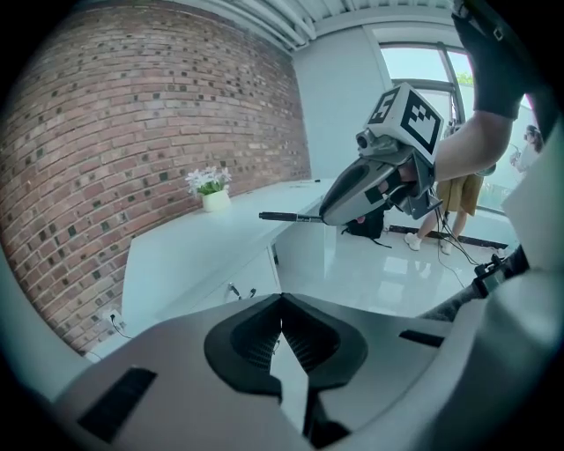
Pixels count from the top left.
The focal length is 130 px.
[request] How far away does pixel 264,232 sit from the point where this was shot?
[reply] 0.297 metres
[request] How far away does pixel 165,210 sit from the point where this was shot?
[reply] 0.580 metres
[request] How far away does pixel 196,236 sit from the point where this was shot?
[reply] 0.325 metres
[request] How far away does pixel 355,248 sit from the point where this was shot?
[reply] 1.332 metres
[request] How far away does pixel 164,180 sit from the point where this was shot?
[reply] 0.553 metres
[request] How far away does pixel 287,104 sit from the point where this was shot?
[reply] 1.255 metres
